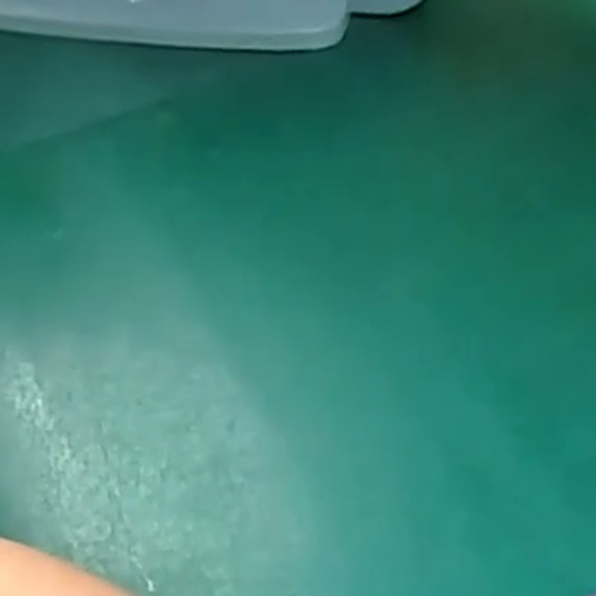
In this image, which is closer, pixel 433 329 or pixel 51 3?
pixel 433 329

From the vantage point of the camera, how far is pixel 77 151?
1.732 feet

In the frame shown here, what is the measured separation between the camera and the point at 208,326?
443 mm

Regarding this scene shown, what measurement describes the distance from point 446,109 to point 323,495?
0.26m

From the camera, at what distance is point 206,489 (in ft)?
1.25

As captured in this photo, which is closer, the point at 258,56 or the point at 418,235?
the point at 418,235

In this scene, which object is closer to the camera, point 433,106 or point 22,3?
point 433,106

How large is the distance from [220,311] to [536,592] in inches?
8.02

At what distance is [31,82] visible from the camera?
579mm

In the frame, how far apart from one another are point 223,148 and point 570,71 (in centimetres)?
21.3

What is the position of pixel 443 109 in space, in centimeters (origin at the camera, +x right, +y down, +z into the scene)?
(8.4, -10.6, 53.4)

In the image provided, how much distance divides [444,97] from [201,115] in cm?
14.1

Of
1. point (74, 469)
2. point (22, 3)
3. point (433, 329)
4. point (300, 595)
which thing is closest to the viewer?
point (300, 595)

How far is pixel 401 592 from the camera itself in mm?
350

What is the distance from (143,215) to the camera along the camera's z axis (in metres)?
0.49

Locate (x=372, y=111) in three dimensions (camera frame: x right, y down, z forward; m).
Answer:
(0.044, -0.106, 0.541)

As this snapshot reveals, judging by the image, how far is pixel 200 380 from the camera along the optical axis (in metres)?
0.42

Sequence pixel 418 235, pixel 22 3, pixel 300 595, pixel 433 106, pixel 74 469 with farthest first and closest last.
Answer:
1. pixel 22 3
2. pixel 433 106
3. pixel 418 235
4. pixel 74 469
5. pixel 300 595

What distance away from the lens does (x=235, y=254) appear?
0.47 metres

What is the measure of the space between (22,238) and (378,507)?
0.24 metres

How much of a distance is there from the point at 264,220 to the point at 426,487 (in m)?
0.18

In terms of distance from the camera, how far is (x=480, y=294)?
44.5 cm

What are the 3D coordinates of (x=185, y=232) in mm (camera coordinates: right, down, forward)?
(-59, -32, 481)
